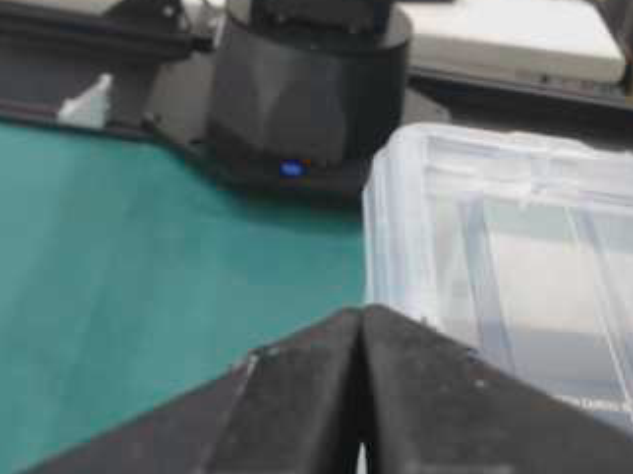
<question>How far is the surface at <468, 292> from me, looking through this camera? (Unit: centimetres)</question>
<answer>50.8 centimetres</answer>
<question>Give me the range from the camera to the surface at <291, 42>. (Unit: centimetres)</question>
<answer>69.5 centimetres</answer>
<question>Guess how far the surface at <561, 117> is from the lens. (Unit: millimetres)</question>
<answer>869 millimetres</answer>
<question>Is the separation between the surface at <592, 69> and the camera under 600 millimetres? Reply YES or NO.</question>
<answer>NO</answer>
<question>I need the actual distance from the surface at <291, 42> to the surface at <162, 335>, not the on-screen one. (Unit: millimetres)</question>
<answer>178 millimetres</answer>
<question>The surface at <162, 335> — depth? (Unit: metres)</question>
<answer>0.631 metres</answer>
